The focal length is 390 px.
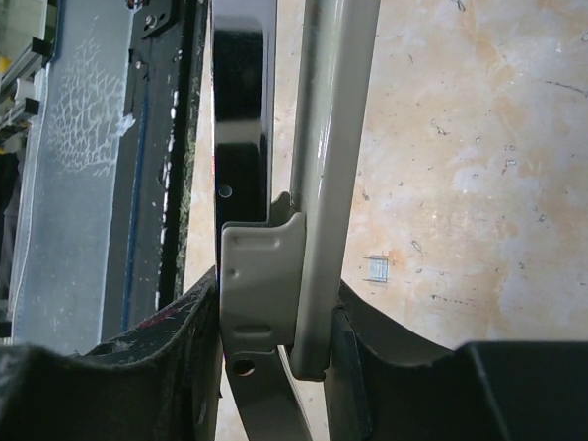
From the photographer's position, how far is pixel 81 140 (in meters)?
0.554

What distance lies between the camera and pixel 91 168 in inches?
20.30

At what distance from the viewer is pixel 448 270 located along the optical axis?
19.1 cm

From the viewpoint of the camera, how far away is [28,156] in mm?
762

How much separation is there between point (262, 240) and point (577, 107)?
151 millimetres

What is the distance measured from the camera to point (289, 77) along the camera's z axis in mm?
281

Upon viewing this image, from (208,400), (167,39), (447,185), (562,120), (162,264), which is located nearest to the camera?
(208,400)

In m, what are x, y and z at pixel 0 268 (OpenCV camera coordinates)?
(-0.751, 0.124, 0.961)

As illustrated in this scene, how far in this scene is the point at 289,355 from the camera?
0.107 m

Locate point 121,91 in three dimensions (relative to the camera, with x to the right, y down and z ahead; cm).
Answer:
(-21.3, -16.0, 47.2)

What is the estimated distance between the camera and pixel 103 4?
553 millimetres

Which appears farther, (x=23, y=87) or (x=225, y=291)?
(x=23, y=87)

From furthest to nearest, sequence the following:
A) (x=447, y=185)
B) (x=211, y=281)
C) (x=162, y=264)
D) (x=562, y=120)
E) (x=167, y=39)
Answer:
(x=167, y=39) > (x=162, y=264) > (x=447, y=185) > (x=562, y=120) > (x=211, y=281)

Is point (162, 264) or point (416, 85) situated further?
point (162, 264)

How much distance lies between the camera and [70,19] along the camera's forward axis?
2.154ft

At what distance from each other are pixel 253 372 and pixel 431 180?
0.140 meters

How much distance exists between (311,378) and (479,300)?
0.361 feet

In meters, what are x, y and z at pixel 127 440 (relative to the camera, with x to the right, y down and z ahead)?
(-0.023, 0.031, 0.053)

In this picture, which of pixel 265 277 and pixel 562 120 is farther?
pixel 562 120

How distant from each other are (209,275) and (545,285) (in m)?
0.139

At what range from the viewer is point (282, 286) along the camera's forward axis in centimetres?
10.2

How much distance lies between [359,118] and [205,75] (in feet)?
1.022

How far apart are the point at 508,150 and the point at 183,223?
0.290m
